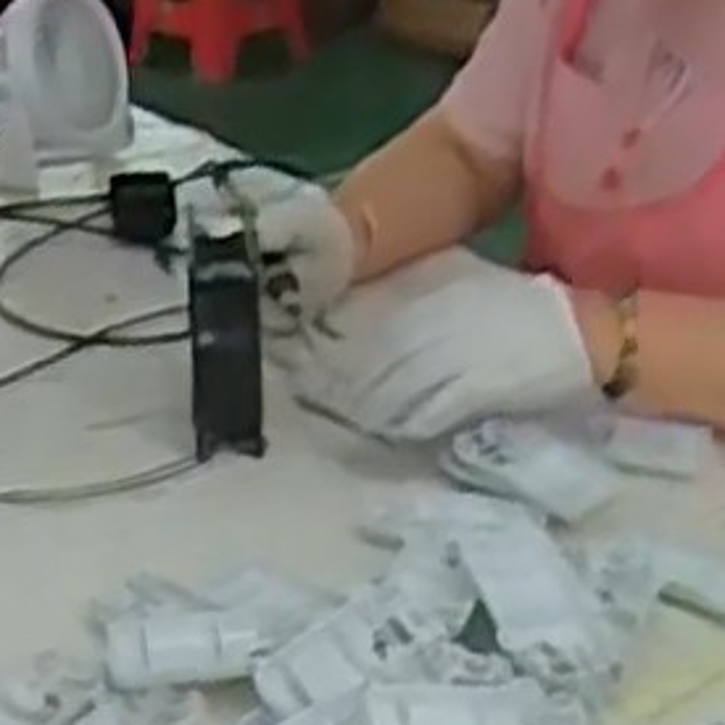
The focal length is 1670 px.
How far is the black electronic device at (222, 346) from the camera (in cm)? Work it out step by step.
Edges: (222, 235), (229, 451)
Real span: about 12.8 cm
Span in the image = sqrt((229 - 222)^2 + (451 - 235)^2) = 216 px
Depth = focal length * real span / span in the image = 1670 * 12.8 / 216 = 99.0 cm
